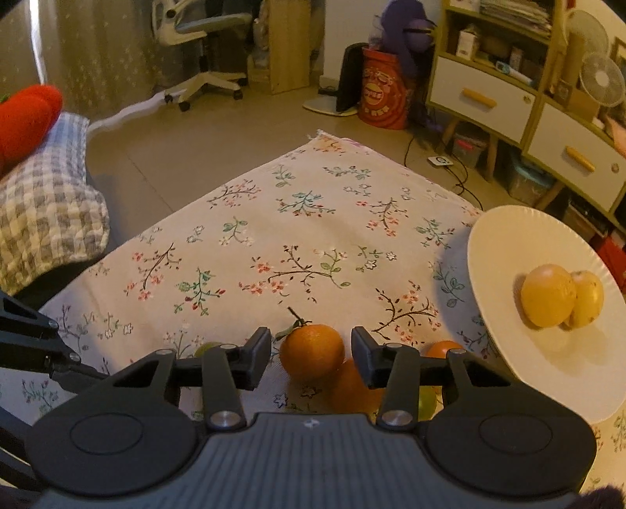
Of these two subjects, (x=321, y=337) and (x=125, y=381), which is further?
(x=321, y=337)

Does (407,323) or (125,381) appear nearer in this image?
(125,381)

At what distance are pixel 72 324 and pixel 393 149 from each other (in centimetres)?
107.9

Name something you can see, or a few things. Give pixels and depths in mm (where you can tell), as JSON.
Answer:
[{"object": "office chair", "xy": [200, 47], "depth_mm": 1264}, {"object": "wooden cabinet", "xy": [509, 102], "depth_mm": 647}, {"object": "checked cushion", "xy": [43, 212]}, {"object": "tiled floor", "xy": [219, 129], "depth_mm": 1145}, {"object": "floral cloth", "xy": [313, 235], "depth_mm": 246}, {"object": "red bag", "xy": [382, 96], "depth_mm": 1028}]

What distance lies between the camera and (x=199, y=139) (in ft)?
3.583

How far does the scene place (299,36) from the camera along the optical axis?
1.266 meters

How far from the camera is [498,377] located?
6.9 centimetres

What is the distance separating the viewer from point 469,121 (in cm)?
80.1

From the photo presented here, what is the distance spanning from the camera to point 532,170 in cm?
75.2

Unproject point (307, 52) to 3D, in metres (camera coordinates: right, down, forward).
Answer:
(-0.016, -1.260, 1.379)

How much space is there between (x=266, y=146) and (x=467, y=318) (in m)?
1.007

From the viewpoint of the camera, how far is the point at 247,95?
143.7 centimetres

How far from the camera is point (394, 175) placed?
313 millimetres

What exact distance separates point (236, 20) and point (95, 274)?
1.560m

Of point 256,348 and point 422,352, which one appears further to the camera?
point 422,352

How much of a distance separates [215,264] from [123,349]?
10.0 cm

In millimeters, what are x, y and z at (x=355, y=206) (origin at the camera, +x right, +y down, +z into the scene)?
(42, -57, 270)

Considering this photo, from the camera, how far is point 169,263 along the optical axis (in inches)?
8.86
